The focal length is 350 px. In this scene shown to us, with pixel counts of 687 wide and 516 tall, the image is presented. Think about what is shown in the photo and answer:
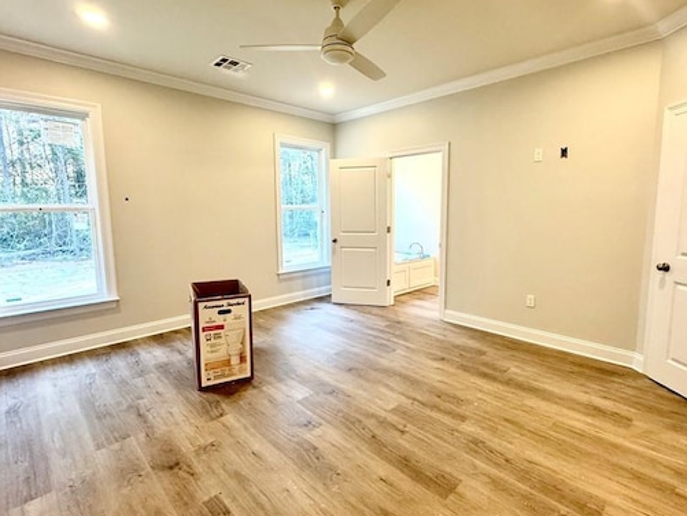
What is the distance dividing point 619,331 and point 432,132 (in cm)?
277

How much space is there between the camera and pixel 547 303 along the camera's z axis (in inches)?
131

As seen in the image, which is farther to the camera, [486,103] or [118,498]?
[486,103]

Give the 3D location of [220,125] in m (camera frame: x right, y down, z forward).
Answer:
(-1.44, -1.57, 4.26)

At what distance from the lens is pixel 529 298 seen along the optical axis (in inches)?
136

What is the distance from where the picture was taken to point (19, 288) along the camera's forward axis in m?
3.30

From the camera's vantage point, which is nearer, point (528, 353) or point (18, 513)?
point (18, 513)

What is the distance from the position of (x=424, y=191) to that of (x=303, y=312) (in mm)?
3543

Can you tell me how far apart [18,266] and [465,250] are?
4.25 m

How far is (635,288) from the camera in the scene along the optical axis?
279 centimetres

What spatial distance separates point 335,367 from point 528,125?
2.90 meters

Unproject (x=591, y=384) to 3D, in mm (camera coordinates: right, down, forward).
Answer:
(1912, 970, 2624)

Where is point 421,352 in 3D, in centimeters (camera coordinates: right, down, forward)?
(75, 88, 333)

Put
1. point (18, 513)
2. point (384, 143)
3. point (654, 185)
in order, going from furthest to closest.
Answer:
point (384, 143), point (654, 185), point (18, 513)

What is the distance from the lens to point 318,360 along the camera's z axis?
322 cm

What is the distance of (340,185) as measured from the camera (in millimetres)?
4989

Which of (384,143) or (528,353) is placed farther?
(384,143)

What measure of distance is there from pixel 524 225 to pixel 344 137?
2.97m

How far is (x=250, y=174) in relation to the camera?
4.55m

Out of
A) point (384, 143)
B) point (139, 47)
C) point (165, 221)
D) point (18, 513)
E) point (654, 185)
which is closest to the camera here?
point (18, 513)

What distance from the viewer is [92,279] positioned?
3642mm

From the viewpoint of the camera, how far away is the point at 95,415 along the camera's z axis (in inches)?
97.8

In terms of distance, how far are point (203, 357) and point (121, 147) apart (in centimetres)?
232
